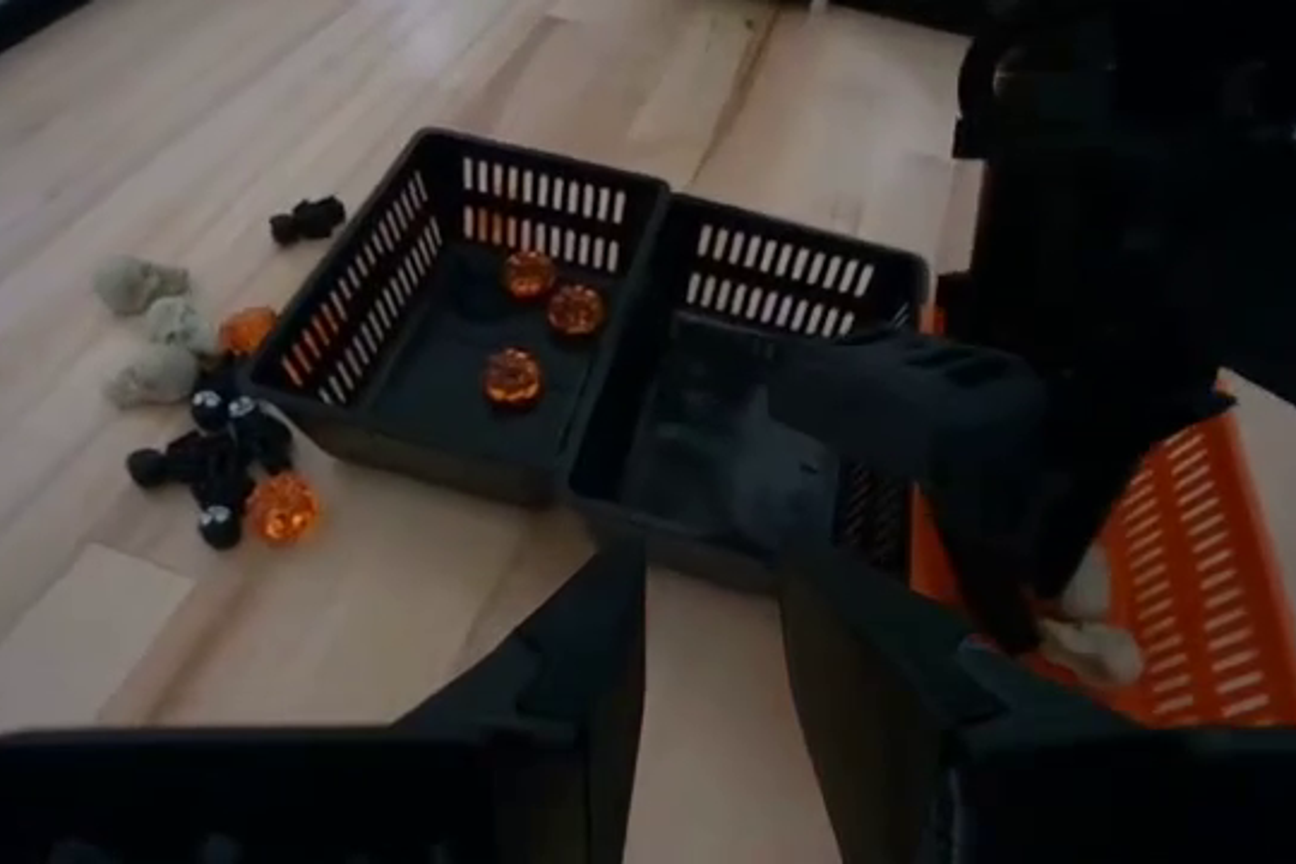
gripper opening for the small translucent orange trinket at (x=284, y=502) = 2.3 cm
